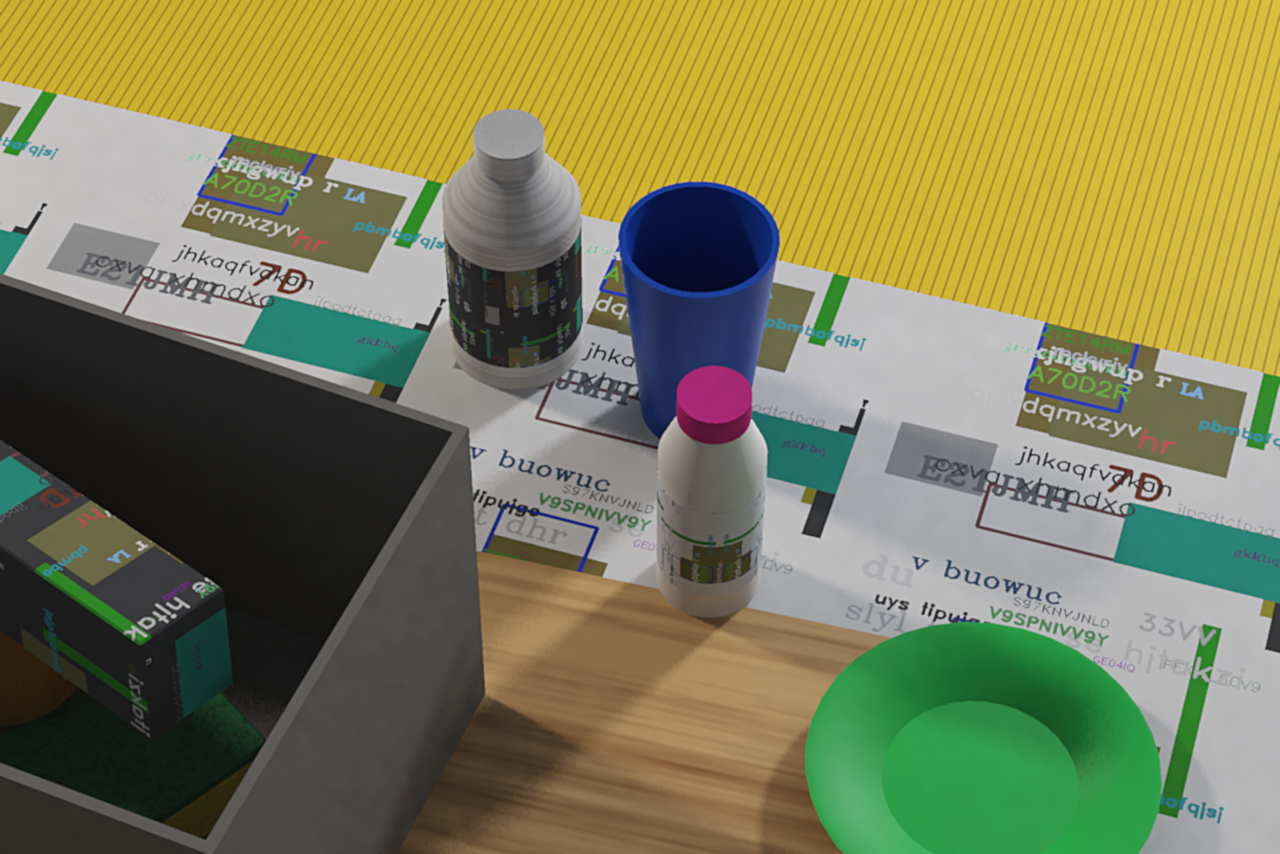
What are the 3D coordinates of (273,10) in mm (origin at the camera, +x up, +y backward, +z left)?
(337, -2390, 296)

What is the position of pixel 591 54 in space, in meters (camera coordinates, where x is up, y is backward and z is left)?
(0.297, -2.358, 0.039)

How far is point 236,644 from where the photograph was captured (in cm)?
123.1

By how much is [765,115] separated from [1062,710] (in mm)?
1168

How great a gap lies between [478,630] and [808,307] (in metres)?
0.27

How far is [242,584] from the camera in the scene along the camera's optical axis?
122.5cm

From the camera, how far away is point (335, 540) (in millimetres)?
1173

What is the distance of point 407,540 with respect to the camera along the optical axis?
106.2 cm

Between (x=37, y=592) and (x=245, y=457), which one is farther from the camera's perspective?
(x=245, y=457)

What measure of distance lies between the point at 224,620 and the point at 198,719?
0.384 ft

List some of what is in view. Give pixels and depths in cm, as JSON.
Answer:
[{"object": "bottle", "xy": [513, 257], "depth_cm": 126.3}, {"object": "plate", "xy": [981, 749], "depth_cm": 119.8}]

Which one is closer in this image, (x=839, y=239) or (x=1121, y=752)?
(x=1121, y=752)

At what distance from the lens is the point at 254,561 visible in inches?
47.56

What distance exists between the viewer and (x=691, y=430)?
116.8 centimetres

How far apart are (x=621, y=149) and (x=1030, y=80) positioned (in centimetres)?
33.3

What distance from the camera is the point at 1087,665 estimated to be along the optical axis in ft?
3.97

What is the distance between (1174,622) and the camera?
124.6 centimetres
